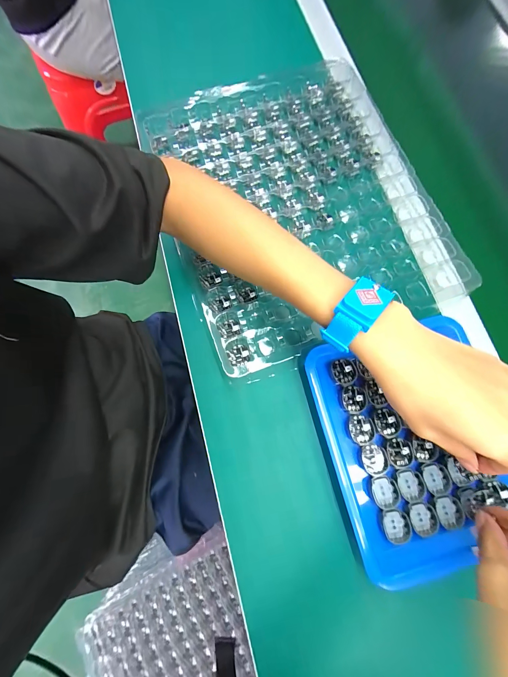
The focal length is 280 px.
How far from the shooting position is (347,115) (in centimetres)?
37.4

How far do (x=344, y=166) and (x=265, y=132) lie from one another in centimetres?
11.4

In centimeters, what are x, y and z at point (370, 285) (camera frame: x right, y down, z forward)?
(8.1, -3.7, 19.2)

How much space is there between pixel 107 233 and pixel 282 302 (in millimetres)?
186

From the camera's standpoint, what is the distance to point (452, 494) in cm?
26.6

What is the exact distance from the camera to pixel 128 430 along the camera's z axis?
0.343m

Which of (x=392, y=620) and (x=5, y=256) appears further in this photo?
(x=392, y=620)

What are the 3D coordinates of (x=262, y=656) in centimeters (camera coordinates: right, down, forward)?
(0.8, 28.5, 24.8)

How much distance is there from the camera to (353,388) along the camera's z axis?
0.945 feet

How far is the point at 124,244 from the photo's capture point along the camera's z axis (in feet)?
0.671

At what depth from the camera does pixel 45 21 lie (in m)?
0.644

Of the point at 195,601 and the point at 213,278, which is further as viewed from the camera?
the point at 195,601

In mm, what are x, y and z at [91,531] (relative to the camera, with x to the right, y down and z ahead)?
(-162, 192, 275)

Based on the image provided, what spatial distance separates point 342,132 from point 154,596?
3.016ft

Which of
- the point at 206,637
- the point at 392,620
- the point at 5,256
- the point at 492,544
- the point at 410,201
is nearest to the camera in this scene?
the point at 5,256

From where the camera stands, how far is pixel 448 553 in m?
0.242

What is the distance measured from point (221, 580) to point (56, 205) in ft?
2.427

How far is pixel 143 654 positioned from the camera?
1.866 ft

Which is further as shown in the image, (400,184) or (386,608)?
(400,184)

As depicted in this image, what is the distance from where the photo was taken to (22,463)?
20.3cm

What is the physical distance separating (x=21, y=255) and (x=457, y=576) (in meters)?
0.426

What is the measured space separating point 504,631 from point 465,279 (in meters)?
0.292

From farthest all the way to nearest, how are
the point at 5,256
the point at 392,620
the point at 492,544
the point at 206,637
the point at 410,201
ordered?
the point at 206,637 > the point at 410,201 > the point at 392,620 > the point at 492,544 > the point at 5,256
